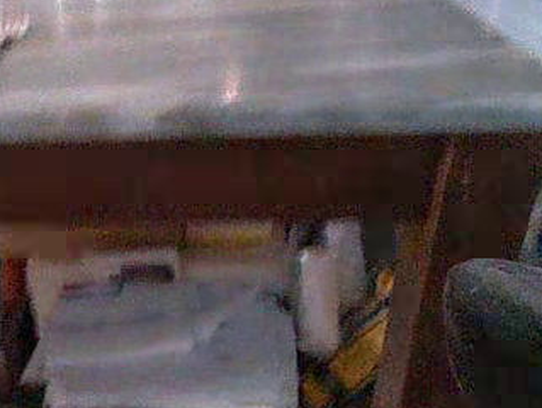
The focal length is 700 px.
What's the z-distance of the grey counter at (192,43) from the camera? 48.5 centimetres
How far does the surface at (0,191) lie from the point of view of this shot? 40.0 centimetres
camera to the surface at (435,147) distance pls 42.5 centimetres
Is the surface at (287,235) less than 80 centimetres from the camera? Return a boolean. false
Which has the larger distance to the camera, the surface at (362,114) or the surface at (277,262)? the surface at (277,262)
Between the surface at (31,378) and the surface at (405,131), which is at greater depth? the surface at (31,378)
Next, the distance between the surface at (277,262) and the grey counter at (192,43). 54.4 centimetres
